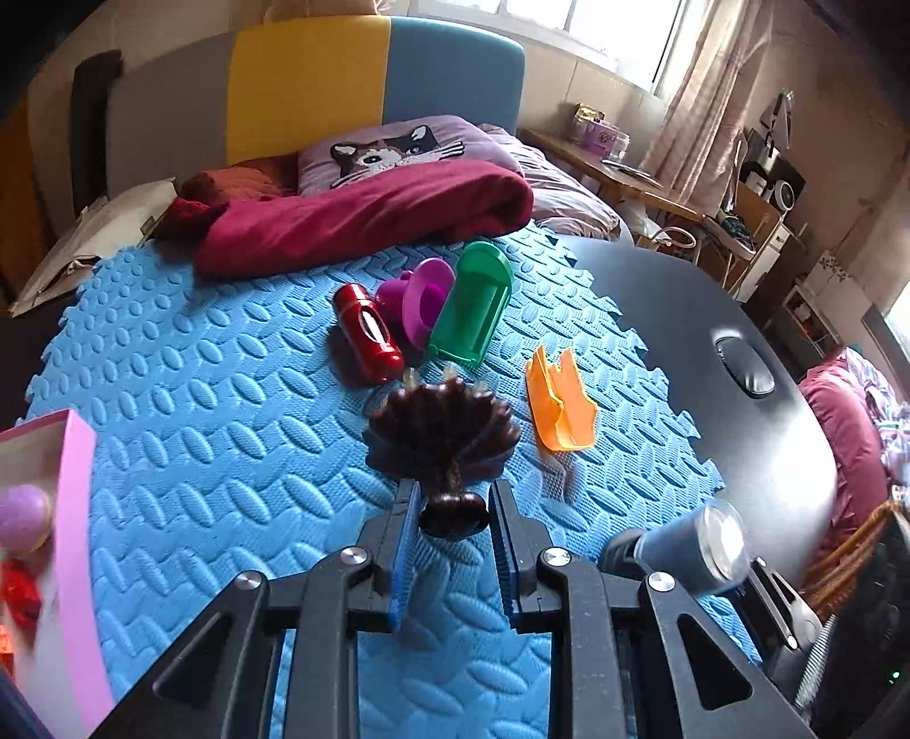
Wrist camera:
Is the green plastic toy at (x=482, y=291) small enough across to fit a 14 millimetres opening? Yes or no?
no
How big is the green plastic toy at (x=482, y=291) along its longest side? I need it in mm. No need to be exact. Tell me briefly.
I'd guess 71 millimetres.
